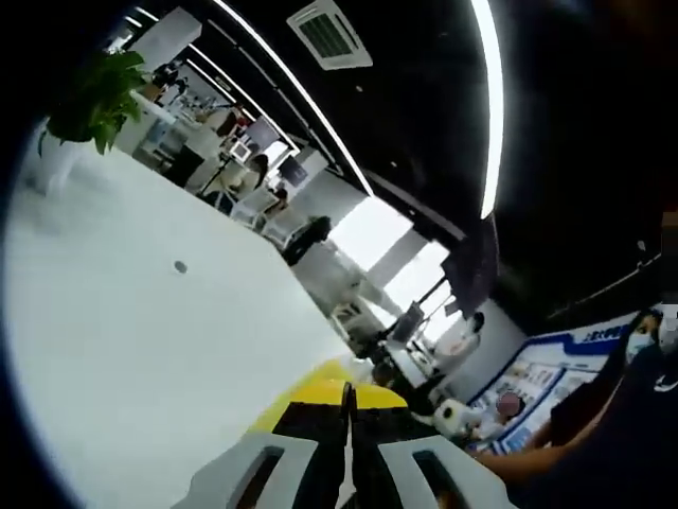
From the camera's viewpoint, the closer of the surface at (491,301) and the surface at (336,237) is the surface at (491,301).
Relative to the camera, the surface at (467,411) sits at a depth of 0.32 metres.
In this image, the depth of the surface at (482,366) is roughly 3.66 metres.
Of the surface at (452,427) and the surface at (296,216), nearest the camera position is the surface at (452,427).
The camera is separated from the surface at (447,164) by 2.78 metres.
